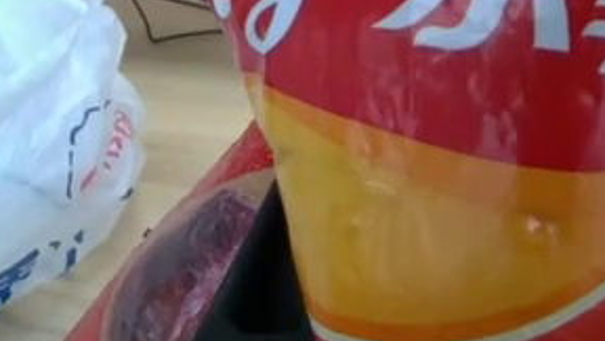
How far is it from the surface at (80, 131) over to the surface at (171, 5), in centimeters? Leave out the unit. 35.3
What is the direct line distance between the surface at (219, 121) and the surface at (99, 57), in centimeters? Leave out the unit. 15.8
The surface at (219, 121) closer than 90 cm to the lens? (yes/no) Yes.
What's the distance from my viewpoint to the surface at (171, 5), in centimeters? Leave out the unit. 57.4
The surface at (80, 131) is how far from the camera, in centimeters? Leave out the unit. 24.3
